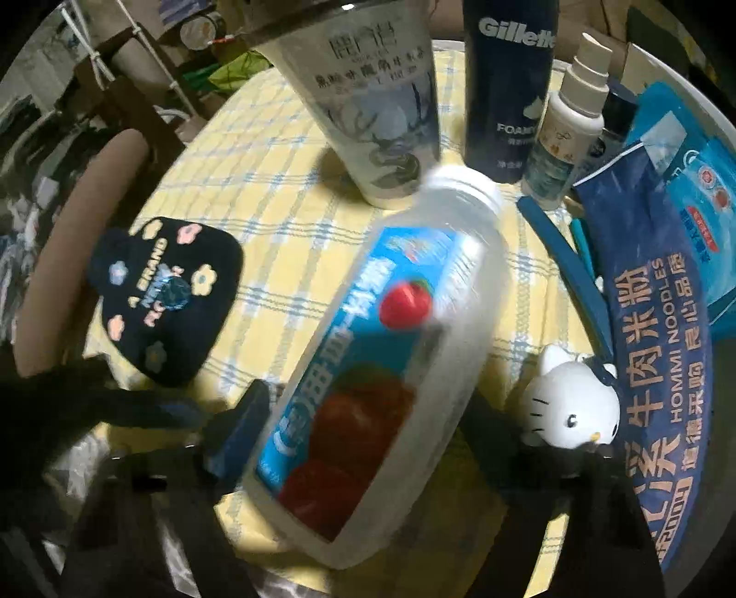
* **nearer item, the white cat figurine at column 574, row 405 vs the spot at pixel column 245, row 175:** the white cat figurine at column 574, row 405
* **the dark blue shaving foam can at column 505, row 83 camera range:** 3.6 in
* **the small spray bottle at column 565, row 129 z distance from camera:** 3.3 in
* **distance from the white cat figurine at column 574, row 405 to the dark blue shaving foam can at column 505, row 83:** 5.7 in
